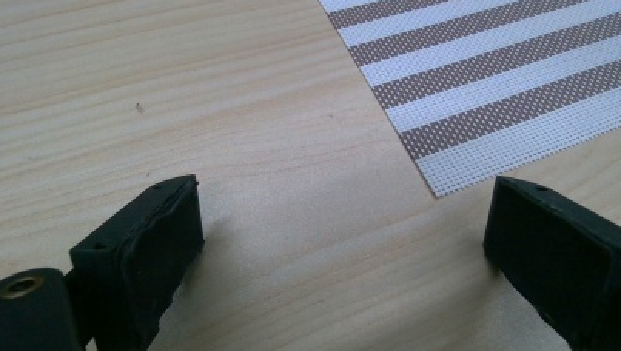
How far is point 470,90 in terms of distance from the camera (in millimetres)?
126

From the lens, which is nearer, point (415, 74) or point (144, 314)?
point (144, 314)

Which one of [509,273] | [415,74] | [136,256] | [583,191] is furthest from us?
[415,74]

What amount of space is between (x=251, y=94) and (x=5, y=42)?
109mm

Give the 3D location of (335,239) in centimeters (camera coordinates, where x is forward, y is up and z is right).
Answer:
(10.1, -1.9, 0.7)

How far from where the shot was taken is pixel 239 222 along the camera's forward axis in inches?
4.08

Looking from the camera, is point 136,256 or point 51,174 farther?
point 51,174

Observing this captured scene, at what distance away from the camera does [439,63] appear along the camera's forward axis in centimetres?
13.3

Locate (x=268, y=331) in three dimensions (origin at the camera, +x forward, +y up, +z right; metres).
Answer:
(0.089, -0.042, -0.011)

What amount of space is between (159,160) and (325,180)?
0.057 metres

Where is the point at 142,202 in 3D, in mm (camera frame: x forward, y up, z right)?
(75, -6, -37)

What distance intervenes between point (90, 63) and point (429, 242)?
14.5 cm

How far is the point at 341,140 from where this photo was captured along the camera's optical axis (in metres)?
0.117

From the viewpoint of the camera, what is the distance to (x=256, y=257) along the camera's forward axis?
3.88 inches

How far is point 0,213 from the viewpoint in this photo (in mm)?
106

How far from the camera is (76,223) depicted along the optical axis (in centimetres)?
10.4

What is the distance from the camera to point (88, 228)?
103 millimetres

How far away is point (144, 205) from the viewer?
73 millimetres

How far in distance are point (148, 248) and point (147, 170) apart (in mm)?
54

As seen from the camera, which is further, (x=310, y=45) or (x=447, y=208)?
(x=310, y=45)

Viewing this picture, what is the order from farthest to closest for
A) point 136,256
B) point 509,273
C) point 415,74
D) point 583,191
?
point 415,74 → point 583,191 → point 509,273 → point 136,256

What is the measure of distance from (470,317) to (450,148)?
5.4 centimetres

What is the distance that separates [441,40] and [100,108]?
0.450ft
